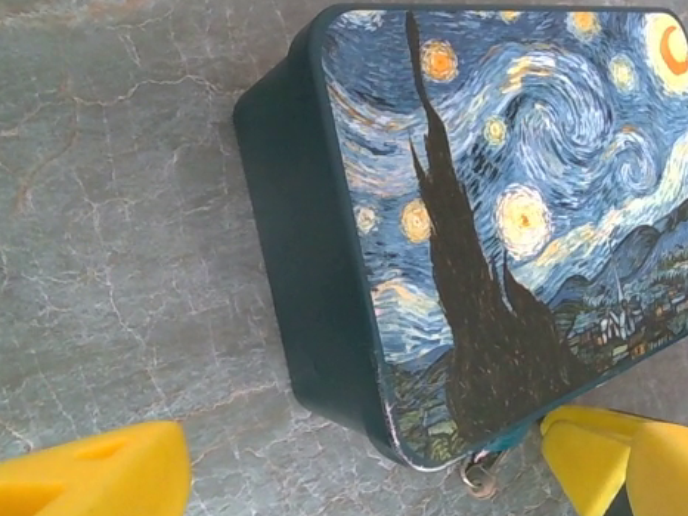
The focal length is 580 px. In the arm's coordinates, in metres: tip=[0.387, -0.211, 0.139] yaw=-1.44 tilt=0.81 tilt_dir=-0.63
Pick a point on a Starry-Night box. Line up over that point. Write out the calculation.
Starry-Night box: at (527, 204)
Where the gripper would land: (196, 370)
Gap right in the picture: about 0.081 m
Gap up in the picture: about 0.053 m
Picture right, in the arm's axes = (cos(yaw), sin(yaw)) = (cos(-1.44), sin(-1.44)) = (0.130, -0.991)
Picture up, in the arm's axes = (-sin(yaw), cos(yaw)) = (0.991, 0.130)
Move = gap right * picture right + gap up * picture up = 0.081 * (0.130, -0.991) + 0.053 * (0.991, 0.130) = (0.063, -0.073) m
New position = tip + move = (0.387, -0.211) + (0.063, -0.073) = (0.450, -0.284) m
Distance to move = sqrt(0.063^2 + (-0.073)^2) = 0.096 m
Already lined up (within 0.02 m)? 0.096 >= 0.02, so no
